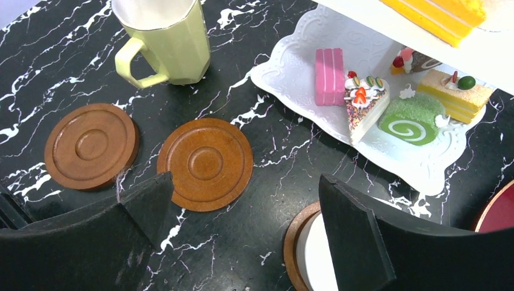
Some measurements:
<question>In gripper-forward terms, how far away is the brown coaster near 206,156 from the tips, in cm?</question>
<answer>10.6 centimeters.</answer>
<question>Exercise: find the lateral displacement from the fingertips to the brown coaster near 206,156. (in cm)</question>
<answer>Left by 5.0 centimeters.</answer>
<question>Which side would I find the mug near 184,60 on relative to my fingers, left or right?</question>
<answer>Left.</answer>
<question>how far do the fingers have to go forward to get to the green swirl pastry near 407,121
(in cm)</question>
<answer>11.6 centimeters.</answer>
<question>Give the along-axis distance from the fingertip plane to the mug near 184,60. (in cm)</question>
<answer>17.7 centimeters.</answer>
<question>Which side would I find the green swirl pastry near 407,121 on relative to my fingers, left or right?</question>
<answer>Right.</answer>
